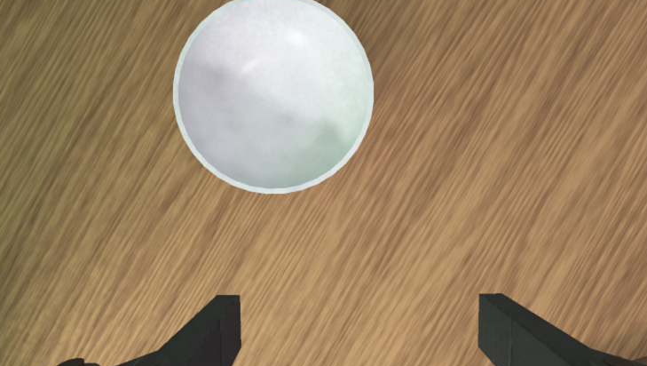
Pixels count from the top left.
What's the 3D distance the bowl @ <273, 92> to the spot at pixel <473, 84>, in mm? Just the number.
136
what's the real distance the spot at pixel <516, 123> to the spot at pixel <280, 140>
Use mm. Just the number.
161
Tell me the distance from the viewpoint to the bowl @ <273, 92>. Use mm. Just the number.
211
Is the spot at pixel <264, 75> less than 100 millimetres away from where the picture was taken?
No.
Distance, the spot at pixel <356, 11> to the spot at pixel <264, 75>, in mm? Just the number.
77
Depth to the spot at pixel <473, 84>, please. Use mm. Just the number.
214
